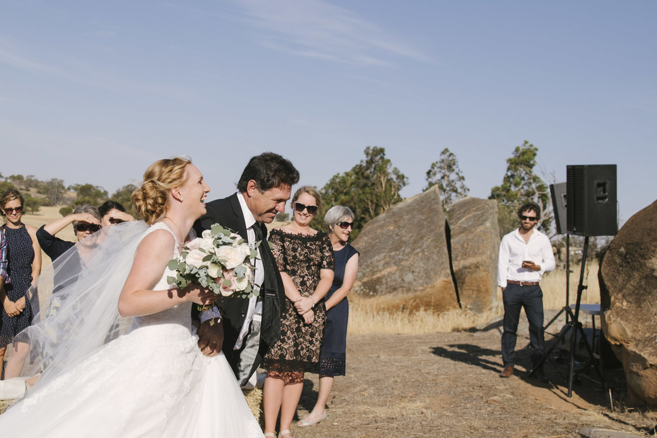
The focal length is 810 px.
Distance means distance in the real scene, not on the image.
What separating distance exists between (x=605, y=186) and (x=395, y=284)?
7317mm

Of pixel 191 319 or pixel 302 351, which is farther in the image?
pixel 302 351

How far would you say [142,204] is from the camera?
15.1 ft

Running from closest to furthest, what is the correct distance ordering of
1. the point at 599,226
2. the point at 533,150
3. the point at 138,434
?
1. the point at 138,434
2. the point at 599,226
3. the point at 533,150

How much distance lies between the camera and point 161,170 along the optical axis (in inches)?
182

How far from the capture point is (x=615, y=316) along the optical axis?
973 centimetres

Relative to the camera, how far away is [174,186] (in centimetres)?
461

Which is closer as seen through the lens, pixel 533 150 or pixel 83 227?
pixel 83 227

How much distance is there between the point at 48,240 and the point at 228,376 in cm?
535

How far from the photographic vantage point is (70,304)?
16.1 feet

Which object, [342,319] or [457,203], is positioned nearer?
[342,319]

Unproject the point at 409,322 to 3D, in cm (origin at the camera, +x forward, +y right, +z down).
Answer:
(1694, 161, 212)

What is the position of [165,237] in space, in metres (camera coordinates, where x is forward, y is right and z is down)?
(4.45, -0.91, 0.10)

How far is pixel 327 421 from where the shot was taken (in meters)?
9.02

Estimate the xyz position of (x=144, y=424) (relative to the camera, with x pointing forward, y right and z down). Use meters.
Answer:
(4.22, -0.97, 1.08)

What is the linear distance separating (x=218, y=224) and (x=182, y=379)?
1.01m

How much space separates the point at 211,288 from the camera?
4.31m

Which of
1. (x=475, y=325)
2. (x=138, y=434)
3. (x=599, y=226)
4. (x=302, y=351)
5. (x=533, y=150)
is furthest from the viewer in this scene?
(x=533, y=150)

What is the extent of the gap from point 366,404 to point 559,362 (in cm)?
342

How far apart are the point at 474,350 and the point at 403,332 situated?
104 inches

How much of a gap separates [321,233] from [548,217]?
24073 mm

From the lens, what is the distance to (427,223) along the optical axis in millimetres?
18739

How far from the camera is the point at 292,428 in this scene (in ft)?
28.5
